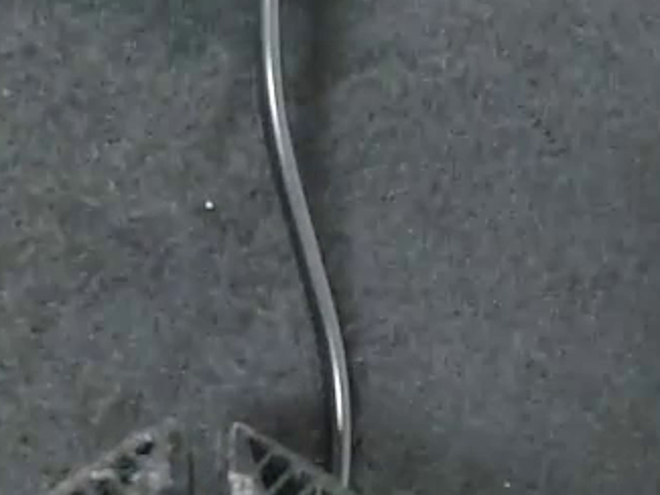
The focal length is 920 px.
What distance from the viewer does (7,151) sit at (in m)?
0.138

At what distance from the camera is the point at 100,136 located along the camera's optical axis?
0.140 meters

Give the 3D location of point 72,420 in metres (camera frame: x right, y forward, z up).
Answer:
(-0.038, 0.133, -0.026)

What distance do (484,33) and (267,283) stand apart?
53 millimetres

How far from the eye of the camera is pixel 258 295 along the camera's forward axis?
140 mm

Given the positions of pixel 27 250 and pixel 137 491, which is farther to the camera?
pixel 27 250

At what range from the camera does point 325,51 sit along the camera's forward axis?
0.484 ft

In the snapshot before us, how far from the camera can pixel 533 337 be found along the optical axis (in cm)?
14.5

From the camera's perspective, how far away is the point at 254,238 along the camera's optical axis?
0.142 metres

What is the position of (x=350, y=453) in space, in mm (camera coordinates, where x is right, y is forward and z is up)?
(3, 137, -31)

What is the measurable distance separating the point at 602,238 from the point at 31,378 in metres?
0.090

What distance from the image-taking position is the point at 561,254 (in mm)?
148

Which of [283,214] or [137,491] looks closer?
[137,491]

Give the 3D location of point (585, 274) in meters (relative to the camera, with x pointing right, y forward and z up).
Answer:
(0.040, 0.148, -0.004)

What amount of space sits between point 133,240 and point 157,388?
0.023 m

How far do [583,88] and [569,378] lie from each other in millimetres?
46

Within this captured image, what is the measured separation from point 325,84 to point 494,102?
2.7cm

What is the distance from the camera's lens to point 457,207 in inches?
5.76

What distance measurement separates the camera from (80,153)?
5.49 inches
